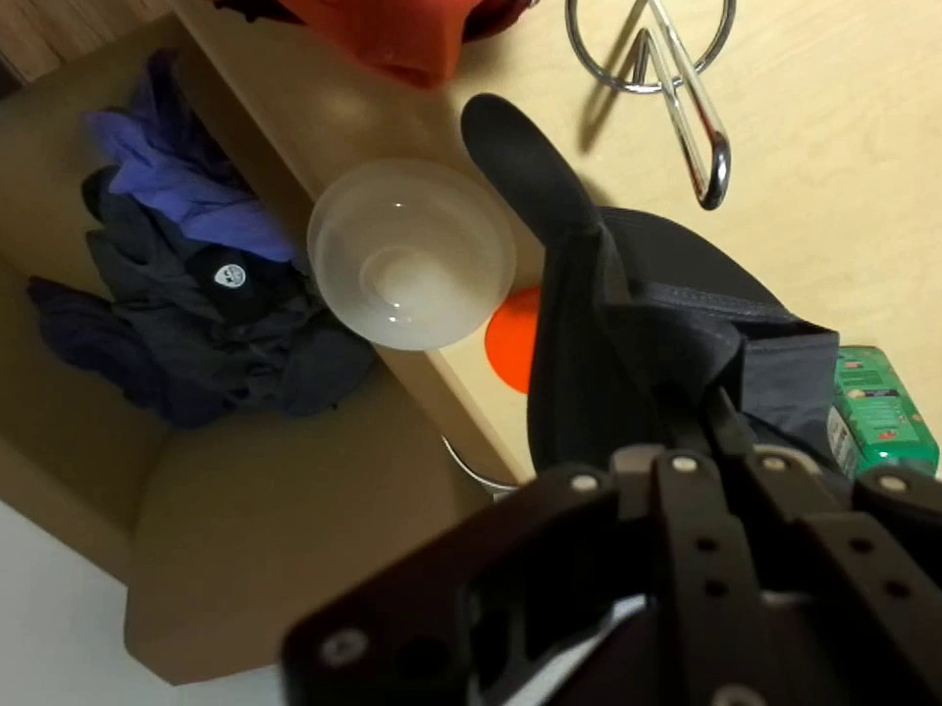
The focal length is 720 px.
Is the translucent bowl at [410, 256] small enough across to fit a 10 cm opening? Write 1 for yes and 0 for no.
0
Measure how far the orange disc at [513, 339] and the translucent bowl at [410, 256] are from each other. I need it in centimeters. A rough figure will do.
~14 cm
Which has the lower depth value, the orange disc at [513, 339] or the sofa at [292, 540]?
the orange disc
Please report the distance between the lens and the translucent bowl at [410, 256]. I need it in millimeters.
~667 mm
